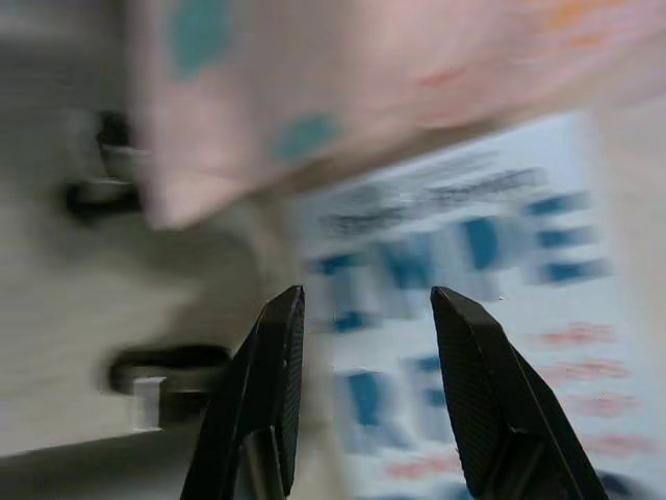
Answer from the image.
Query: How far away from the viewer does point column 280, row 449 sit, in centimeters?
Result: approximately 7.2 cm
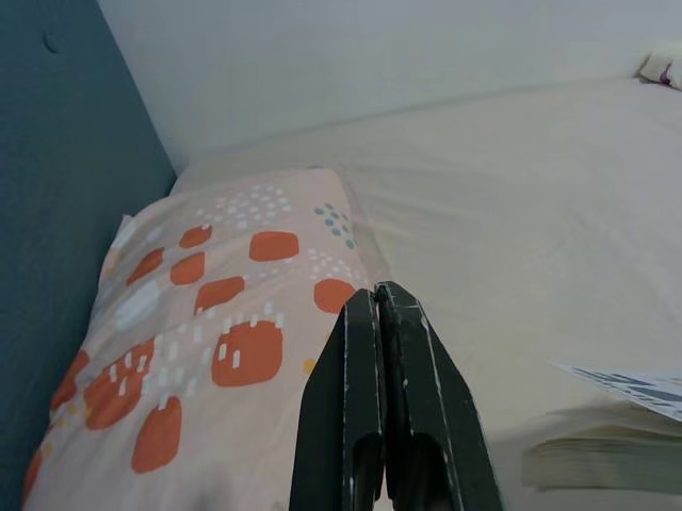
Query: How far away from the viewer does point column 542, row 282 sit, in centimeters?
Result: approximately 55.1 cm
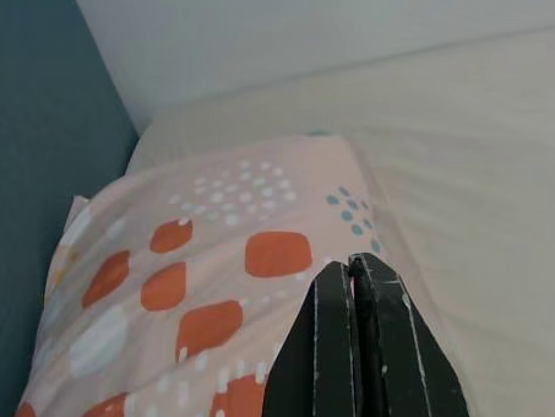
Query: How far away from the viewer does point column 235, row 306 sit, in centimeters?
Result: approximately 39.7 cm
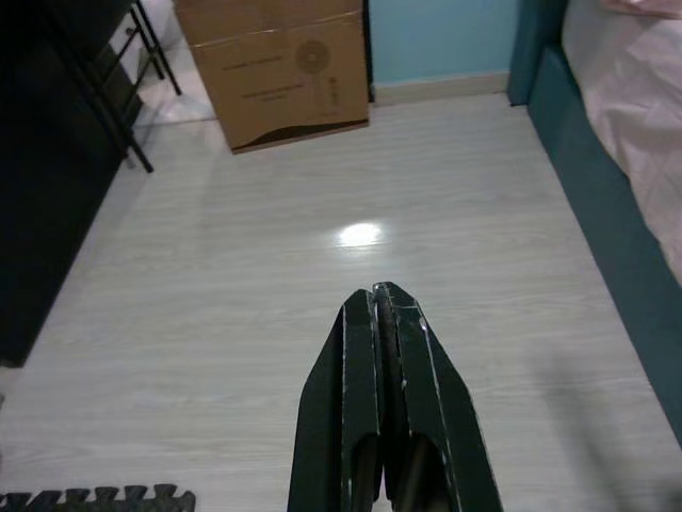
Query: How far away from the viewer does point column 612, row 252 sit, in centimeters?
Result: approximately 87.9 cm
